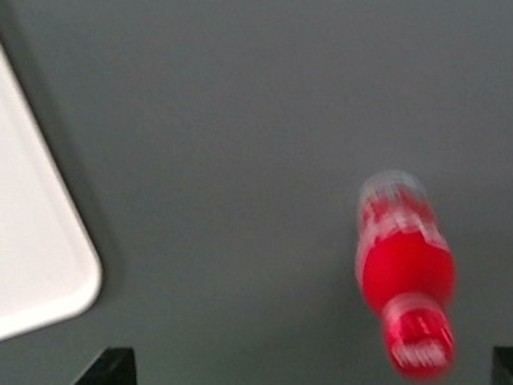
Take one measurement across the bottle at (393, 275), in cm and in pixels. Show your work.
Physical size ≈ 5.0 cm
Opposite edges: (357, 275), (454, 275)
Apparent size = 454 − 357 = 97 px
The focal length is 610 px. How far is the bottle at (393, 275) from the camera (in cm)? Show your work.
Distance from the camera = focal length × physical size / apparent size = 610 × 5.0 / 97 = 31.4 cm
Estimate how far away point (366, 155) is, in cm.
42.1
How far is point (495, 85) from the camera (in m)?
0.412
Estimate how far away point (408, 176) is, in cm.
42.4
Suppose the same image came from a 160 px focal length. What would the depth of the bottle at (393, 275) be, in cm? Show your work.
Distance from the camera = focal length × physical size / apparent size = 160 × 5.0 / 97 = 8.2 cm
